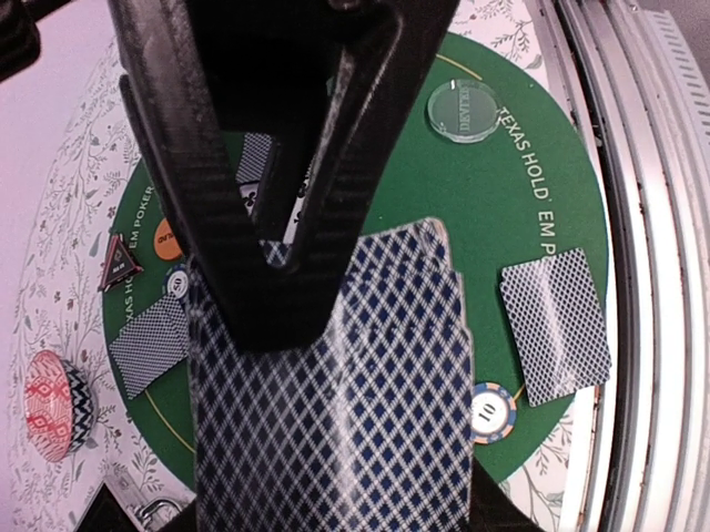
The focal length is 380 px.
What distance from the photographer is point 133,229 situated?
0.36 meters

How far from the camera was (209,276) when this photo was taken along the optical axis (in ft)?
0.18

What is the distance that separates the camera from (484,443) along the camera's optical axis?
0.22 m

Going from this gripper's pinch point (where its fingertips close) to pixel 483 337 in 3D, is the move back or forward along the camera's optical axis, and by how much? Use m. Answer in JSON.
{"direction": "forward", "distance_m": 0.144}

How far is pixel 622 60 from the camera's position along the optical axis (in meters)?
0.25

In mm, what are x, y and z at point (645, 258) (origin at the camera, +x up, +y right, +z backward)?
(1, 211, -217)

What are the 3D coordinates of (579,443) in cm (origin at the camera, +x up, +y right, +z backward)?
(-12.3, 15.3, -20.2)

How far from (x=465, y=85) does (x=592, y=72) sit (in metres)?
0.12

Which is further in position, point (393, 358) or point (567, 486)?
point (567, 486)

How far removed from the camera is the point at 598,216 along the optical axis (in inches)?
9.16

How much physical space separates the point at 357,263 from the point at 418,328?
17 mm

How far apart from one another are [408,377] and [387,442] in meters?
0.01

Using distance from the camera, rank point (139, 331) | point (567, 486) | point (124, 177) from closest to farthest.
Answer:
point (567, 486), point (139, 331), point (124, 177)

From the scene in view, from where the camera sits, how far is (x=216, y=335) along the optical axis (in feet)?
0.20

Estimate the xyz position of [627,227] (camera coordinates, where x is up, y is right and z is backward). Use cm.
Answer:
(2.4, 20.2, -22.7)

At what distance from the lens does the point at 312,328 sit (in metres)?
0.06

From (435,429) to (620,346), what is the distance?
0.24 metres

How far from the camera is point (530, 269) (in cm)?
23.4

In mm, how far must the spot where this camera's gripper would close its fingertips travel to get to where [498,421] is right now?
159

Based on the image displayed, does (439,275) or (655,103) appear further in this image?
(655,103)

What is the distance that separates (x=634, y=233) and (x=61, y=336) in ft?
1.95

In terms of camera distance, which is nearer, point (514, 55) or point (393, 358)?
point (393, 358)

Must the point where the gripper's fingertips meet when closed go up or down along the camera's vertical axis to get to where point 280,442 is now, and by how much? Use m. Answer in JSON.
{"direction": "up", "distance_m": 0.021}

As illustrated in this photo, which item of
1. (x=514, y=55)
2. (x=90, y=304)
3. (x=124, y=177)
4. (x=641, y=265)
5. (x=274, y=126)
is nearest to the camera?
(x=274, y=126)

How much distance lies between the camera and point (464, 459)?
0.204ft

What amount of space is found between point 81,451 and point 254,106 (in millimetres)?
438

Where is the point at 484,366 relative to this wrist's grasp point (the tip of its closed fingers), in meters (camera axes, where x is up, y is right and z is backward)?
(-0.018, 0.087, -0.139)
